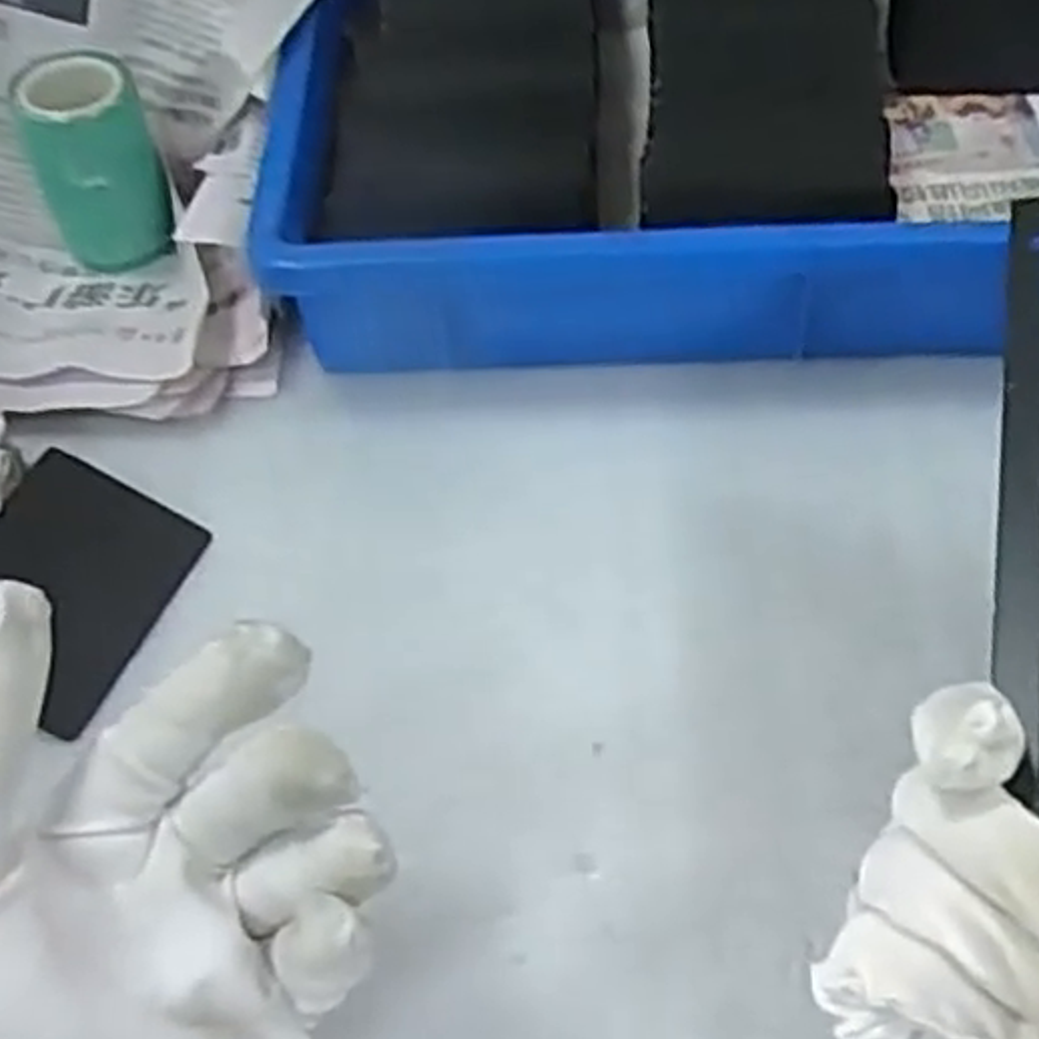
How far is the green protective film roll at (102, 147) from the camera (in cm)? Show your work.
Endpoints: (60, 52), (134, 269)
Physical size ≈ 8.4 cm
Apparent size = sqrt((134 - 60)^2 + (269 - 52)^2) = 229 px
Focal length ≈ 1280 px
Depth = focal length * physical size / apparent size = 1280 * 8.4 / 229 = 47.0 cm
